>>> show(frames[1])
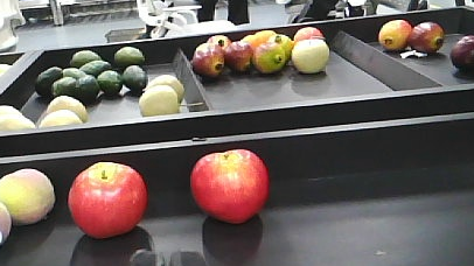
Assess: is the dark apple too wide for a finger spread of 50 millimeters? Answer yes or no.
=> Yes
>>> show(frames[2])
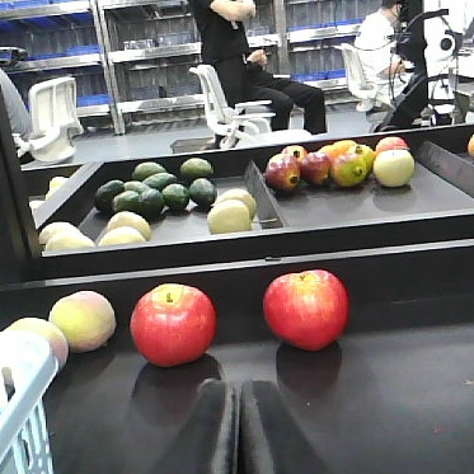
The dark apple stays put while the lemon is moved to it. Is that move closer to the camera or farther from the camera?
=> Closer
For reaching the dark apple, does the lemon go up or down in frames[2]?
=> Down
